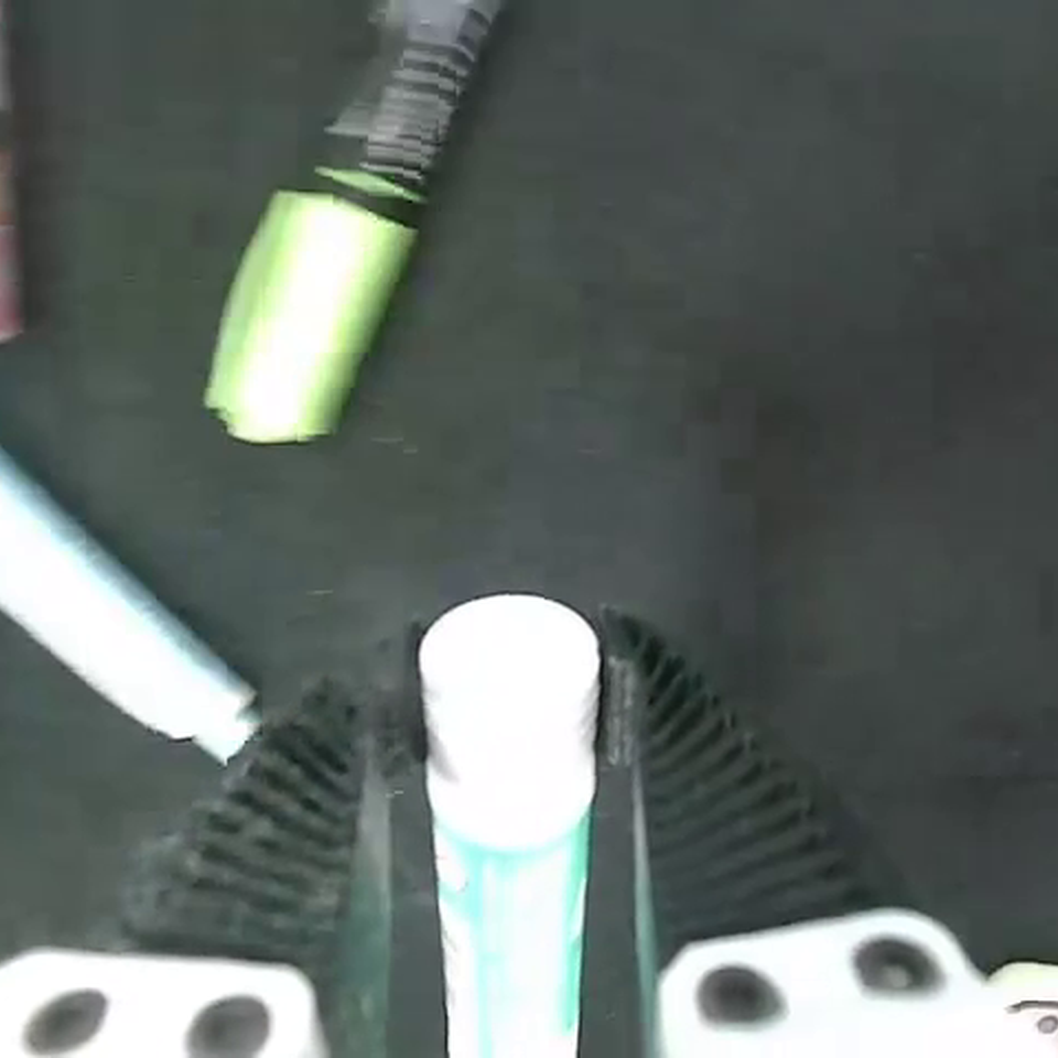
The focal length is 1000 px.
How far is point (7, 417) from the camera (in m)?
0.185
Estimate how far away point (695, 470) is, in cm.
19.2
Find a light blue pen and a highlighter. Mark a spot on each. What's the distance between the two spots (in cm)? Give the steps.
Light blue pen: pixel (29, 556), depth ≈ 18.9 cm
Highlighter: pixel (327, 254), depth ≈ 16.8 cm
Offset across the image ≈ 8.0 cm
Depth offset = 18.9 − 16.8 = 2.1 cm
Straight-line distance = √(offset across the image² + depth offset²) = √(8.0² + 2.1²) = 8.3 cm
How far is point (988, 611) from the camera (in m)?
0.204
